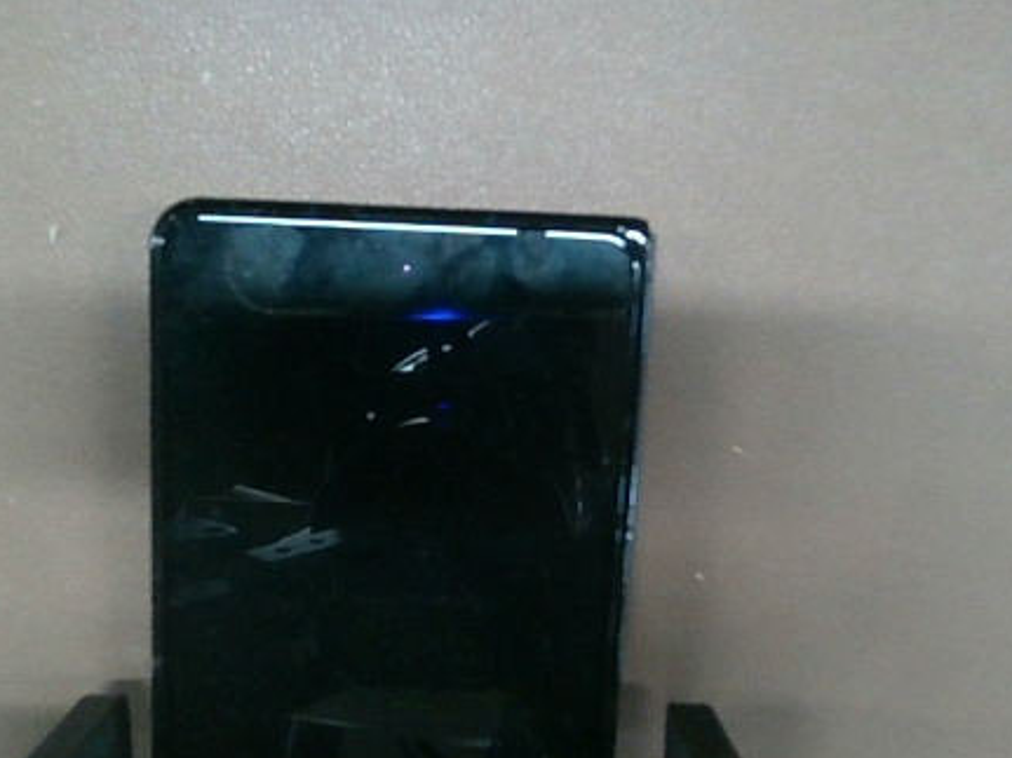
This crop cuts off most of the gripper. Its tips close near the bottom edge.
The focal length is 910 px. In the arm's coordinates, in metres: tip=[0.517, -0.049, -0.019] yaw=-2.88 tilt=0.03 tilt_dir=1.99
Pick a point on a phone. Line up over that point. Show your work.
Phone: pixel (390, 601)
Spot straight below the gripper: (406, 723)
Error right in the picture: about 0.000 m
Error up in the picture: about 0.033 m
Picture right, in the arm's axes = (cos(yaw), sin(yaw)) = (cos(-2.88), sin(-2.88)) = (-0.966, -0.259)
Picture up, in the arm's axes = (-sin(yaw), cos(yaw)) = (0.259, -0.966)
Move = error right * picture right + error up * picture up = 0.000 * (-0.966, -0.259) + 0.033 * (0.259, -0.966) = (0.009, -0.032) m
New position = tip + move = (0.517, -0.049) + (0.009, -0.032) = (0.526, -0.081) m
Length of the move = sqrt(0.009^2 + (-0.032)^2) = 0.033 m
Lined up already (within 0.02 m)? 0.033 >= 0.02, so no
